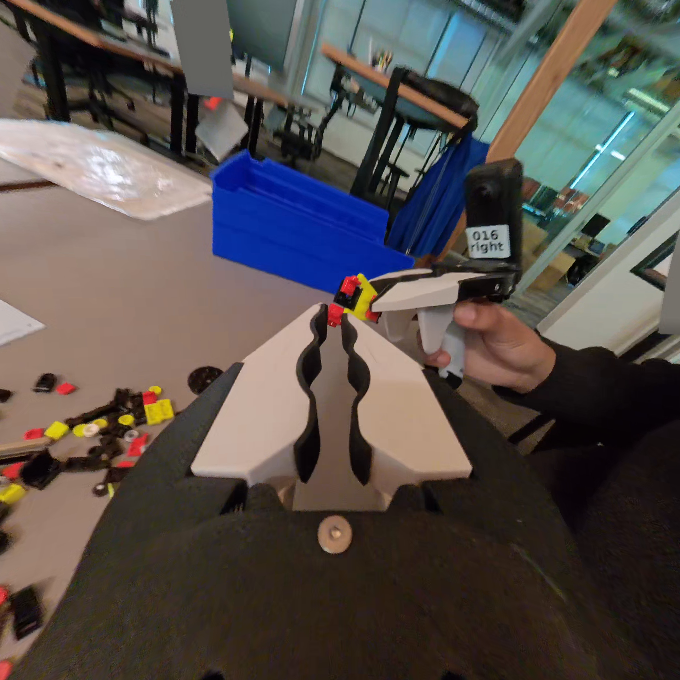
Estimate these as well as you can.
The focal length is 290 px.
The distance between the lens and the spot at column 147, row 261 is 33.7 cm.
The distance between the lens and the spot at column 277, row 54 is 449.6 cm.
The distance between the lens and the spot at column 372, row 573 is 4.5 cm.
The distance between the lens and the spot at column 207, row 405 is 8.0 cm.
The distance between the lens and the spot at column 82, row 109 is 208.4 cm.
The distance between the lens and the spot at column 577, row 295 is 255.1 cm.
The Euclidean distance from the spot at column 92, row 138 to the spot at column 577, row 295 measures 328.0 cm.
